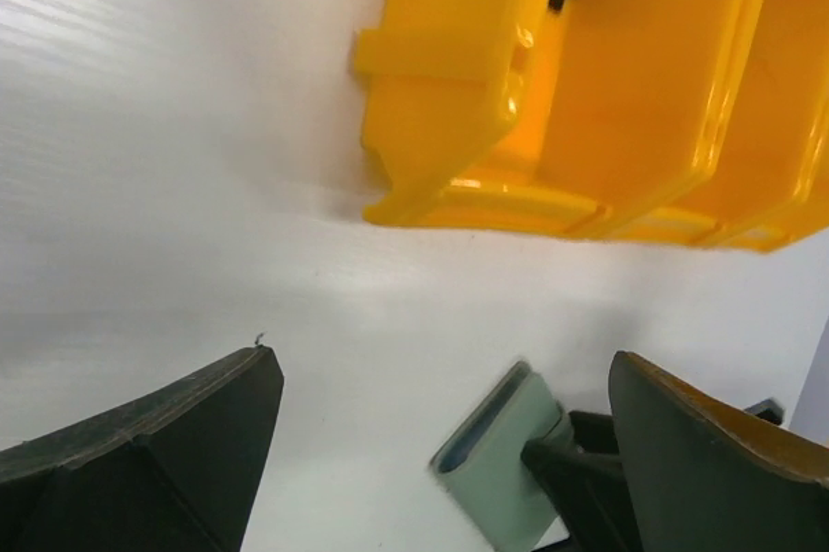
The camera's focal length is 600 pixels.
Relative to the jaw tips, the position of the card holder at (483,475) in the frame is lower.
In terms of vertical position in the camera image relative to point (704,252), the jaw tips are further down.
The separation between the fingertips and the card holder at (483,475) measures 0.181 metres.
